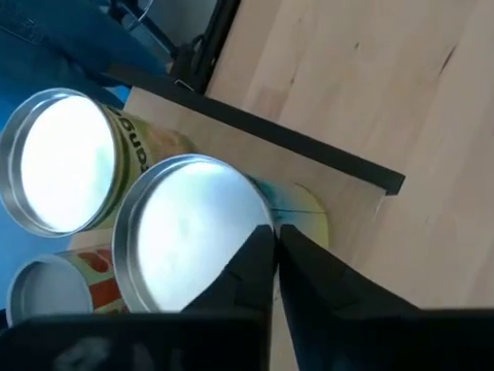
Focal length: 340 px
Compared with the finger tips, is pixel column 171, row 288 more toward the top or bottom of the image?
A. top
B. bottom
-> B
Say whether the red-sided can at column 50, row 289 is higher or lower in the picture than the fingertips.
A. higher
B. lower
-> B
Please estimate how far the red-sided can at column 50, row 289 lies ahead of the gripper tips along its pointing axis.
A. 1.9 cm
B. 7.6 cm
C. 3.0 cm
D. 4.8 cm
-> B
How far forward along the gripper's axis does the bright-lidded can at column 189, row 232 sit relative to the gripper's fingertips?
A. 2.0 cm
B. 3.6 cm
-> A
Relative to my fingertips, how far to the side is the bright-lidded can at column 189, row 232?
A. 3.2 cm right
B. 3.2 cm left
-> B
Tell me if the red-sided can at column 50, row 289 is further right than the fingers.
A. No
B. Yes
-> A
